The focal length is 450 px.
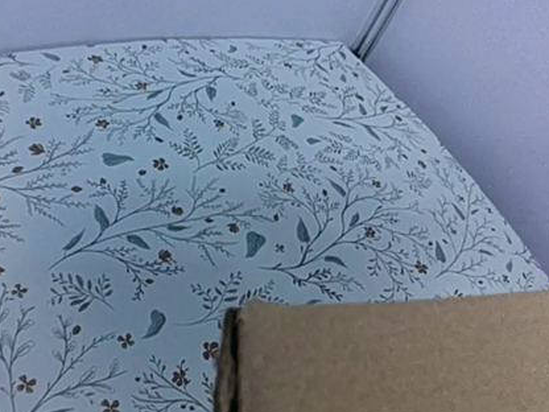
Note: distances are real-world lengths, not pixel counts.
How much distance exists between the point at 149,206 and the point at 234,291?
0.365ft

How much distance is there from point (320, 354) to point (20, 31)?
0.564 m

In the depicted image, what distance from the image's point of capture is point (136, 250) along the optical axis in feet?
1.217

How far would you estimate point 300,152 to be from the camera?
1.803 feet

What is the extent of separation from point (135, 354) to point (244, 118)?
330 mm

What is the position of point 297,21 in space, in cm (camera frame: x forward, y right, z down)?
(73.8, 4.4, -31.9)

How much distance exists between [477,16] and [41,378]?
2.616 ft

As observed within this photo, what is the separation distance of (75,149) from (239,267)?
0.654 ft

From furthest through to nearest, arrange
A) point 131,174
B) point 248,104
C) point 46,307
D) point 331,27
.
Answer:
1. point 331,27
2. point 248,104
3. point 131,174
4. point 46,307

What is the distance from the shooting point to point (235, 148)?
19.93 inches

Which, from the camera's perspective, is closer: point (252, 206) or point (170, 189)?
point (170, 189)

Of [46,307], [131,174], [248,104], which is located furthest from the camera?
[248,104]

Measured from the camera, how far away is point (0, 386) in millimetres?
253

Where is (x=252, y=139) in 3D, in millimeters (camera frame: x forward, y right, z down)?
(529, -25, -79)

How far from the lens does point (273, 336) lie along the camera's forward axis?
0.064m

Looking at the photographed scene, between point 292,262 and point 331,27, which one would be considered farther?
point 331,27

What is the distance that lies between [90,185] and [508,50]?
66.3 cm

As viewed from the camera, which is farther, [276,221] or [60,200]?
[276,221]

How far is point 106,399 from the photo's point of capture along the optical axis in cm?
28.2

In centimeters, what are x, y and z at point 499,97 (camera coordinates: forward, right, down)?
(68.6, 38.2, -18.4)

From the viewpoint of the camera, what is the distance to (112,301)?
0.332 m

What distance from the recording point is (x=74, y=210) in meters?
0.370

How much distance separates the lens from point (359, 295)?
44.0cm
